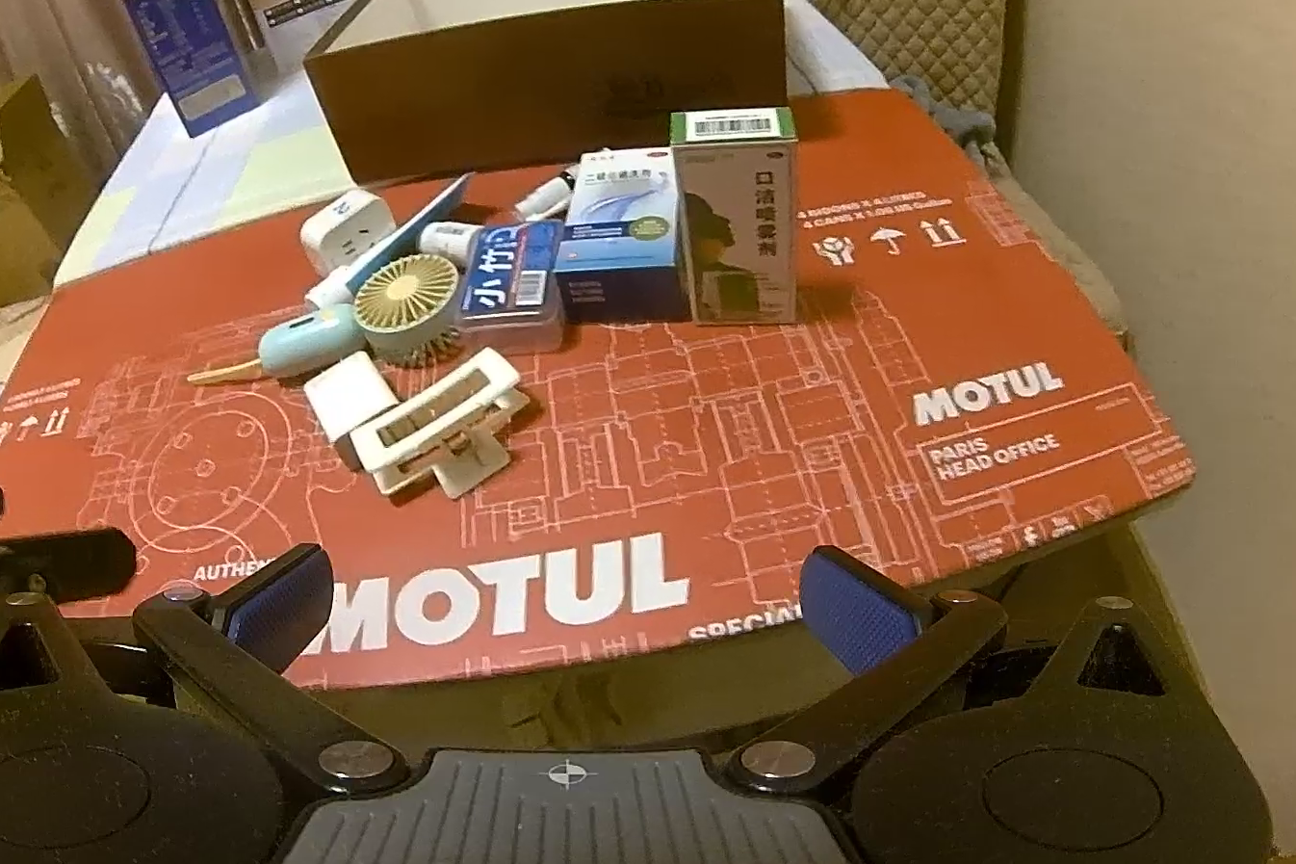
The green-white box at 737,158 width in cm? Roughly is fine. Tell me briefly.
5 cm
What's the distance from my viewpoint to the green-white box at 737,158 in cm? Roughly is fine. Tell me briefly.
Its depth is about 30 cm.
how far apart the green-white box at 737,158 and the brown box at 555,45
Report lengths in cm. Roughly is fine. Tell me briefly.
I'd say 20 cm.
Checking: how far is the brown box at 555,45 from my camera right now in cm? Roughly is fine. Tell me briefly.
It's roughly 44 cm from the lens.
